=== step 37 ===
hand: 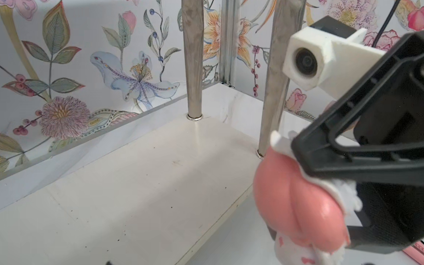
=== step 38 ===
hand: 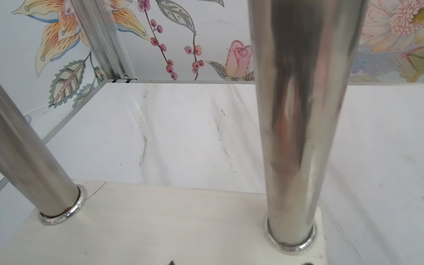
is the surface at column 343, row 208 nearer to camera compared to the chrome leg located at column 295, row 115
Nope

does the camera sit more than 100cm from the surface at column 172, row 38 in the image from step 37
Nope

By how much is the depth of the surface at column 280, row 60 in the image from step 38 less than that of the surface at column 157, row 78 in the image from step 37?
60.0cm

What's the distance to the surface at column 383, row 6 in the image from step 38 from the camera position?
34.3cm

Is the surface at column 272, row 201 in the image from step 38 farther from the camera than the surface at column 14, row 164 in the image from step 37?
Nope

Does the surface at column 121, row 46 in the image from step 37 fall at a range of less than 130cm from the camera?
Yep

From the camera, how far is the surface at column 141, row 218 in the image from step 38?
16.8cm

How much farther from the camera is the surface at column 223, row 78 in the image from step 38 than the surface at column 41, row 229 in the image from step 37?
20.4cm

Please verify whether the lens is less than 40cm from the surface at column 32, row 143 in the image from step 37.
Nope

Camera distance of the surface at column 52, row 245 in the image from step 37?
27.2cm

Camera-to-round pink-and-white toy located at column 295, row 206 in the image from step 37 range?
8.9cm

